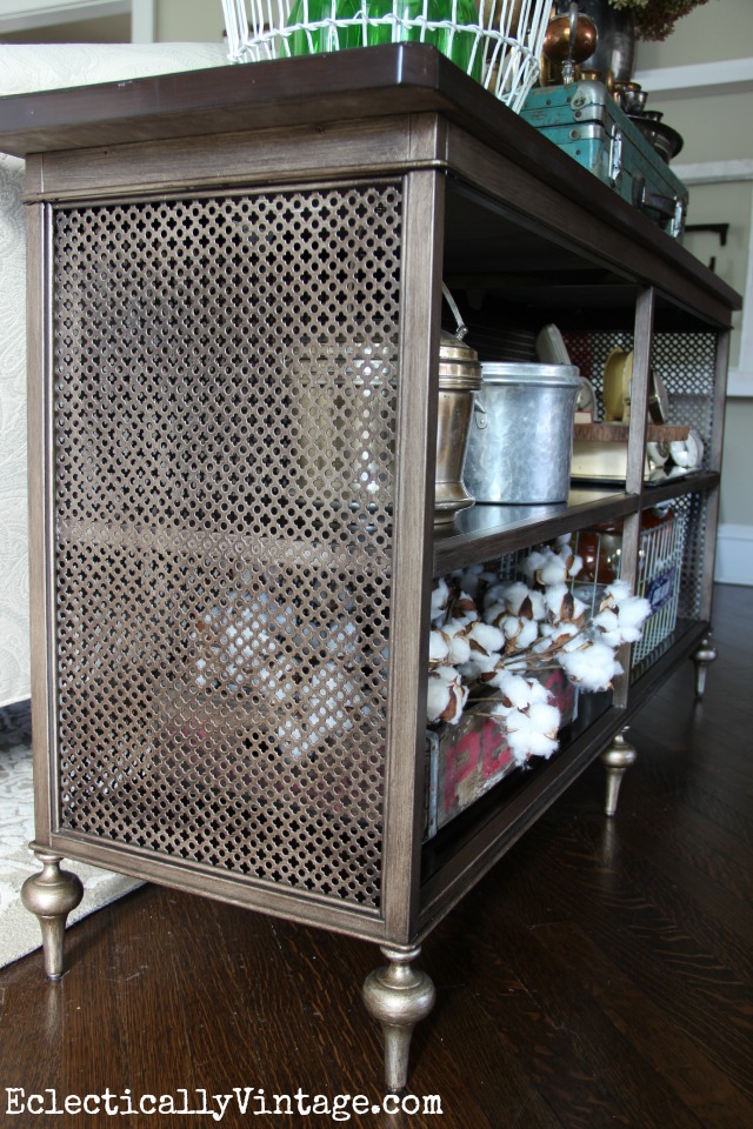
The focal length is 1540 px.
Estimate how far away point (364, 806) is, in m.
1.579
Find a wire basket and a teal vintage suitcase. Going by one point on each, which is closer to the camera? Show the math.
Wire basket: at (648, 576), depth ≈ 253.5 cm
Teal vintage suitcase: at (610, 148), depth ≈ 207.9 cm
Depths: 207.9 < 253.5
Answer: teal vintage suitcase
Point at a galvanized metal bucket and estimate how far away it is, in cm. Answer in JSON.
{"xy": [522, 433], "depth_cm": 197.8}
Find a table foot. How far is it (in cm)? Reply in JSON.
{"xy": [398, 1008], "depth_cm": 151.1}
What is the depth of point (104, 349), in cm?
161.7
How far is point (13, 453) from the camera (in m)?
1.915
